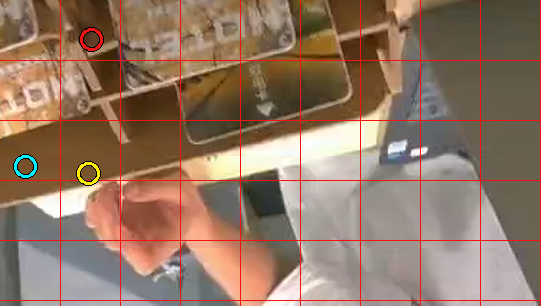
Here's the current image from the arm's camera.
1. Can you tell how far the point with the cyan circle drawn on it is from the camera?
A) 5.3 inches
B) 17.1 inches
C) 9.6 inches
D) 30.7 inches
C
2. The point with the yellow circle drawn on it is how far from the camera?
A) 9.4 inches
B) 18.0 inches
A
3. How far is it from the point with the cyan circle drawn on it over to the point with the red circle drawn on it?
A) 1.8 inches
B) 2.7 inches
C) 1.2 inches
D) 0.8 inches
B
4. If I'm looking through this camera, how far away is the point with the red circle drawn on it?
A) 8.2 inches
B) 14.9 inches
A
